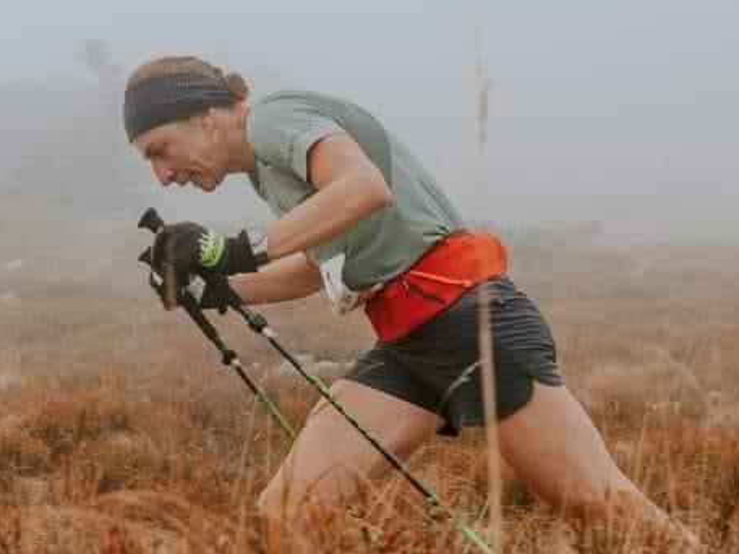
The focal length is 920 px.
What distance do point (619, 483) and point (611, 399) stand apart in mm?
6367

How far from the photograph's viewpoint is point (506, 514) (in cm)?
505

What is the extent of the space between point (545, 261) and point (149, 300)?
14462 millimetres

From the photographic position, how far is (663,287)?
76.1 ft

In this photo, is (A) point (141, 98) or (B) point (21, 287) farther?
(B) point (21, 287)

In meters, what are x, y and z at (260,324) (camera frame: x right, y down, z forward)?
(-0.42, 0.18, 3.51)

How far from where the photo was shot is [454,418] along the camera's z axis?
10.9 feet

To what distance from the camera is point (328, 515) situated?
2536 mm

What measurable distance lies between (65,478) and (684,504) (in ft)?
12.1

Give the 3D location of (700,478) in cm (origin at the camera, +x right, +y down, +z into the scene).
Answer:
(180, 109, 500)

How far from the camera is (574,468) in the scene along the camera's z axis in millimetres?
3034

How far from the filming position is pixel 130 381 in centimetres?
1025

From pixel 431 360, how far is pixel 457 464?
2.95 meters

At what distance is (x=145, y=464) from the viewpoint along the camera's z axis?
259 inches

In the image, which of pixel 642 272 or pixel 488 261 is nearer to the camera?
pixel 488 261

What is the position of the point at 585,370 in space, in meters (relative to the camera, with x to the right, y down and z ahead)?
(2.78, 1.20, 11.87)

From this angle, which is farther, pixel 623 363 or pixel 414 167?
pixel 623 363

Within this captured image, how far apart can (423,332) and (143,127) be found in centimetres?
128

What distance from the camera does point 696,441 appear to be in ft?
19.8

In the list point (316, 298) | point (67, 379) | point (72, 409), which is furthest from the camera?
point (316, 298)

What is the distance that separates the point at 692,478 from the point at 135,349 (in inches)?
383

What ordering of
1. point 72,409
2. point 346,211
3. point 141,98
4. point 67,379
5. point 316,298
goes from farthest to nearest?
point 316,298, point 67,379, point 72,409, point 141,98, point 346,211

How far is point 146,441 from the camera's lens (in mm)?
7064
